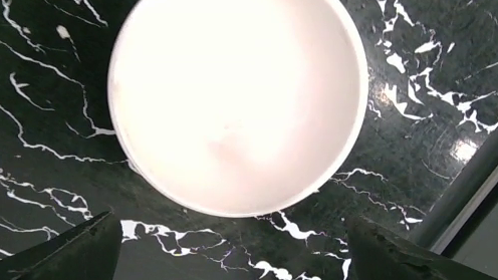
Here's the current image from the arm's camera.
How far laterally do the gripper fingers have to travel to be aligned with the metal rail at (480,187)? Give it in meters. Right 0.173 metres.
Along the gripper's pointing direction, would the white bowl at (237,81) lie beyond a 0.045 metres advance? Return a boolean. True
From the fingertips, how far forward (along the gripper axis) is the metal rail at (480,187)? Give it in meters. About 0.090 metres.
